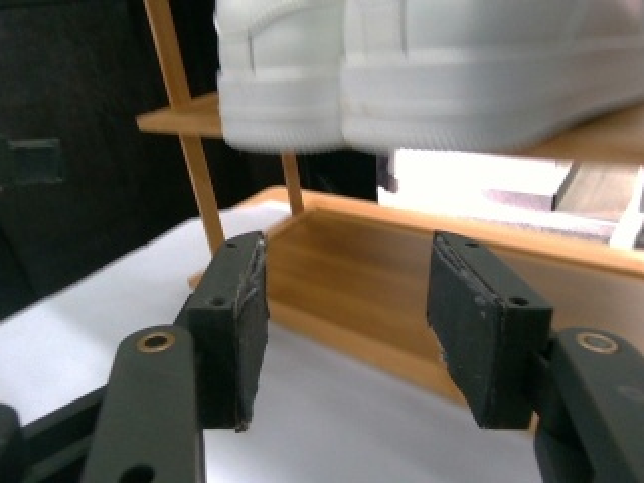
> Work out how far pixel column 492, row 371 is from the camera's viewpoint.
7 cm.
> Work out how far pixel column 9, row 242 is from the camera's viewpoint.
109 cm.
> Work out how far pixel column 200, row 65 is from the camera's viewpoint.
142 cm.
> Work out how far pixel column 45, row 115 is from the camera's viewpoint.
107 cm.
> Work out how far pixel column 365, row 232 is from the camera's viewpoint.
53 cm.
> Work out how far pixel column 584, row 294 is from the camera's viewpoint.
38 cm.
